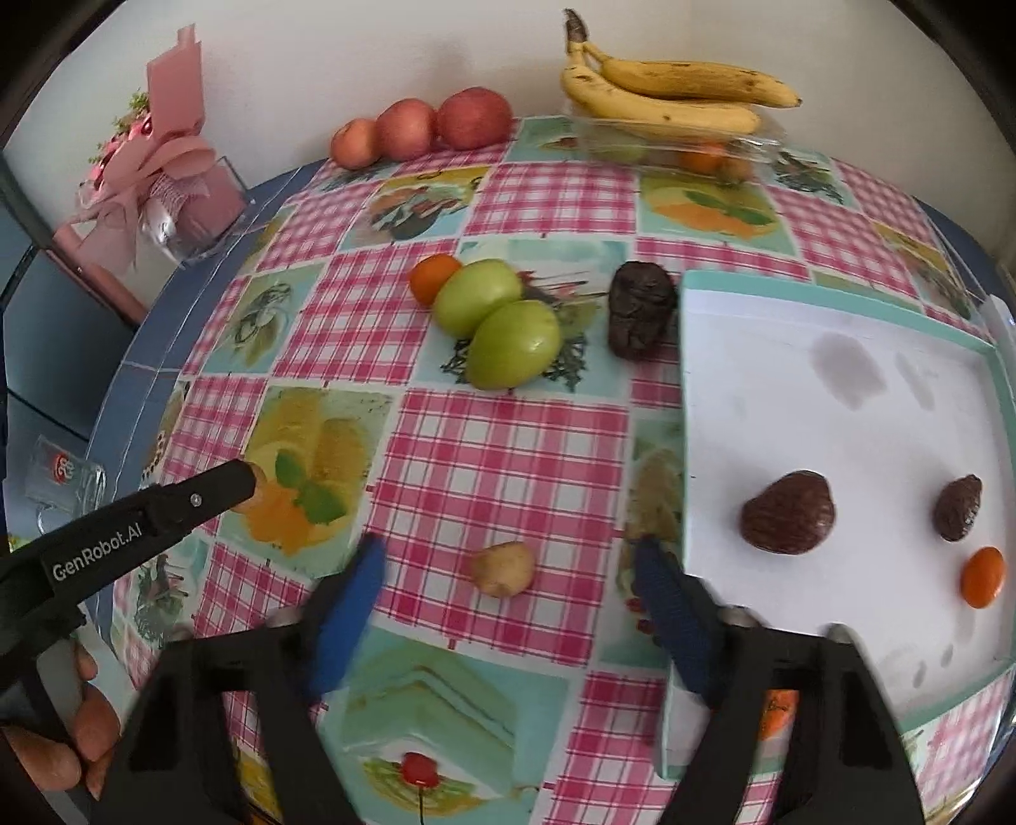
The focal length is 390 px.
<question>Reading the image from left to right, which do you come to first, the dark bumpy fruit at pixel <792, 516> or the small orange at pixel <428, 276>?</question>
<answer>the small orange</answer>
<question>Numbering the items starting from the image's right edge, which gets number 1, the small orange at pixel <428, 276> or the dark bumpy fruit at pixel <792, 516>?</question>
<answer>the dark bumpy fruit</answer>
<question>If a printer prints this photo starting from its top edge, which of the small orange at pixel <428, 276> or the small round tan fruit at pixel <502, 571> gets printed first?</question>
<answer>the small orange</answer>
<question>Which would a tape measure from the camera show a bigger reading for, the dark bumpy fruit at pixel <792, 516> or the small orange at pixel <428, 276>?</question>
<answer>the small orange</answer>
